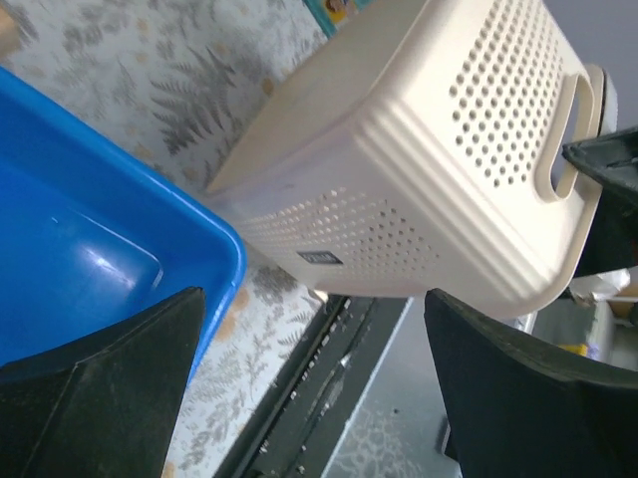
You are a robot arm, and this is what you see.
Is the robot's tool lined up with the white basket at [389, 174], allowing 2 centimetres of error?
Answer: No
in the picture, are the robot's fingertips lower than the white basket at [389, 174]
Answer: Yes
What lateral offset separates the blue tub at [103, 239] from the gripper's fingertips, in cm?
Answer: 22.8 centimetres to the left
